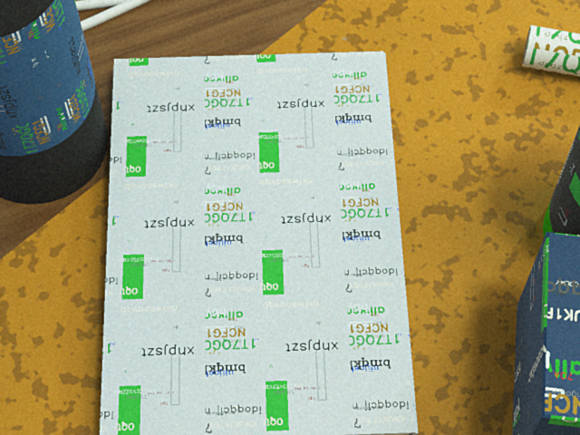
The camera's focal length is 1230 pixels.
Prompt: The spot at pixel (21,101) or the spot at pixel (113,11): which one is nearer the camera?
1. the spot at pixel (113,11)
2. the spot at pixel (21,101)
Response: 2

Prompt: depth from camera for the spot at pixel (274,302)
1. 484 millimeters
2. 237 millimeters
3. 116 millimeters
4. 991 millimeters
Response: 1

Prompt: So how far away from us is the spot at pixel (326,387) in this picture?
1. 1971 millimeters
2. 960 millimeters
3. 468 millimeters
Response: 3

Prompt: How far back from the lens is the spot at pixel (374,14)?
1. 1185 millimeters
2. 565 millimeters
Response: 2

Prompt: Judging from the image, how far is the spot at pixel (374,14) from the spot at pixel (198,323)?
1. 265 millimeters
2. 176 millimeters
3. 117 millimeters
Response: 2

Prompt: How far apart are the spot at pixel (21,101) and the spot at pixel (113,11) in real space, point to point?
1. 121 millimeters
2. 15 millimeters
3. 31 millimeters
4. 61 millimeters
Response: 1

Prompt: How far is the spot at pixel (198,323) from me, looking through this camera?
1. 809 millimeters
2. 480 millimeters
Response: 2

